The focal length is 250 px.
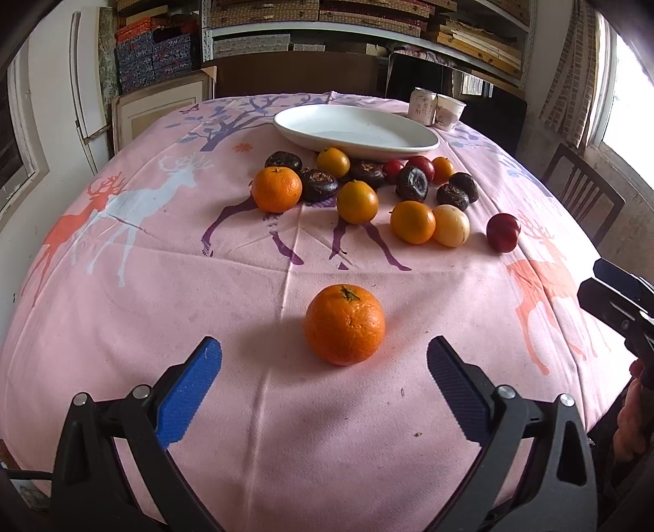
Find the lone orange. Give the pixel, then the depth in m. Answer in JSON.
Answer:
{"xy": [344, 324], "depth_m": 0.121}

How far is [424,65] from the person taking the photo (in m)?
1.976

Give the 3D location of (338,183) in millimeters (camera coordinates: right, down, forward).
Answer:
(17, -96, 272)

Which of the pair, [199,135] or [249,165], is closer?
[249,165]

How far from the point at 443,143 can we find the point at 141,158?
0.563 metres

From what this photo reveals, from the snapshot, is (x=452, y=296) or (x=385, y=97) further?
(x=385, y=97)

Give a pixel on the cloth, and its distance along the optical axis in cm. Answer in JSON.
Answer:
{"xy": [123, 327], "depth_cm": 13.7}

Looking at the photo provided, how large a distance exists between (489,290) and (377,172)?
6.71 inches

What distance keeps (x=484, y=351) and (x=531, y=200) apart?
347 mm

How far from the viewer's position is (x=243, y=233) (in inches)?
8.32

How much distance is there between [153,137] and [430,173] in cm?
50.9

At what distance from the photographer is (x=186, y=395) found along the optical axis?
0.072 meters

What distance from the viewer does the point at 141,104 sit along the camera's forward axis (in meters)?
0.849

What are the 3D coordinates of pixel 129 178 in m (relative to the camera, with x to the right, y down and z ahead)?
(-0.279, -0.130, 0.265)

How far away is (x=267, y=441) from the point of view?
103 millimetres

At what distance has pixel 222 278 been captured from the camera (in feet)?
0.579

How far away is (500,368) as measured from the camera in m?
0.131

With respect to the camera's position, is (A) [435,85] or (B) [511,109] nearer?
(B) [511,109]

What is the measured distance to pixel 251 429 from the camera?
0.351 ft
